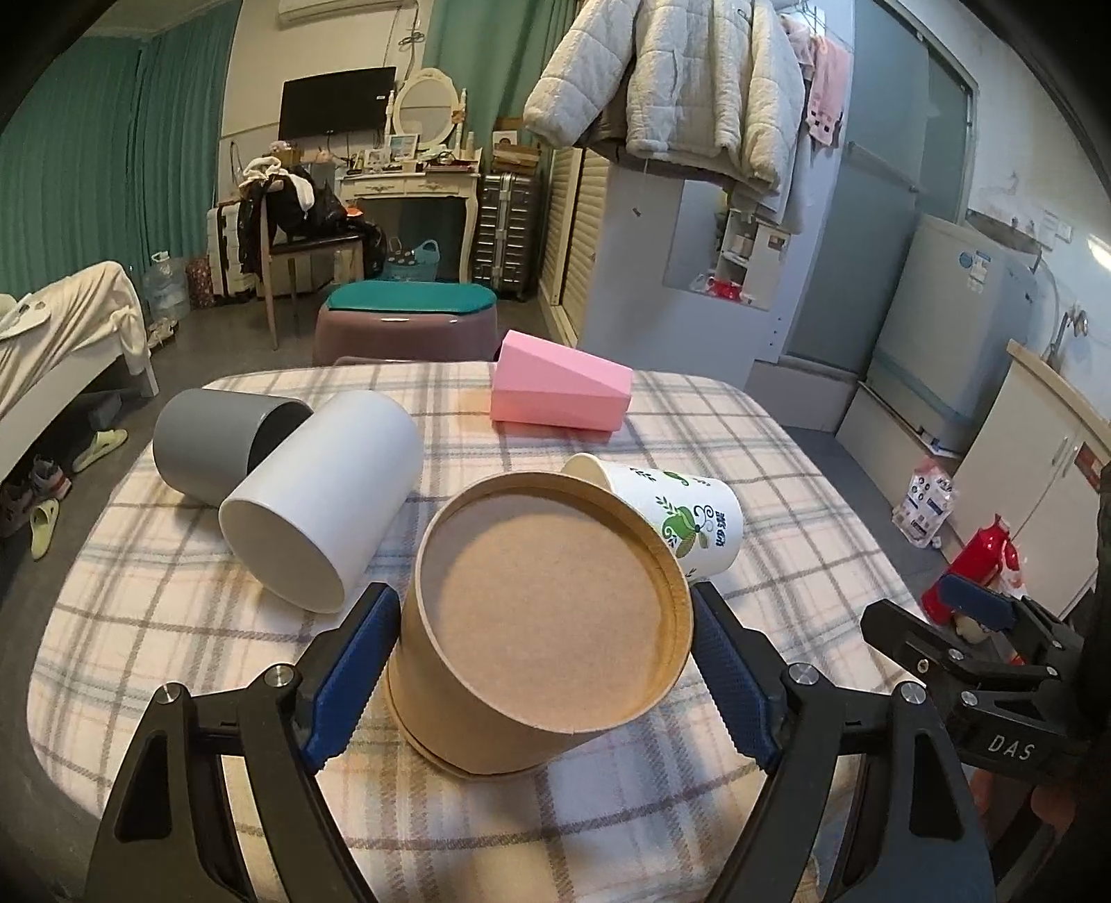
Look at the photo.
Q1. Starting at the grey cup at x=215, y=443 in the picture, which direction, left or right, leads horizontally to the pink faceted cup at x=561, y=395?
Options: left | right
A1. right

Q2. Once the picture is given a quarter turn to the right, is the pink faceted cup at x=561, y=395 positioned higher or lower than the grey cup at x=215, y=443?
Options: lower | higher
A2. lower

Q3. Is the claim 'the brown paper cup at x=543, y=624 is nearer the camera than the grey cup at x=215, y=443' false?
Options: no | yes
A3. no

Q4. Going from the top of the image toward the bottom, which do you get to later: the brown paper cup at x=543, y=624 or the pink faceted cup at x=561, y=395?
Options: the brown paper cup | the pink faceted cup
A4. the brown paper cup

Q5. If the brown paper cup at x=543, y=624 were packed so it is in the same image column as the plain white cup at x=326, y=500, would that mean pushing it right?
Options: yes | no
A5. no

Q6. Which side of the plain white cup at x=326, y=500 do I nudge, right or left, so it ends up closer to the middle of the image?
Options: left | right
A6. left

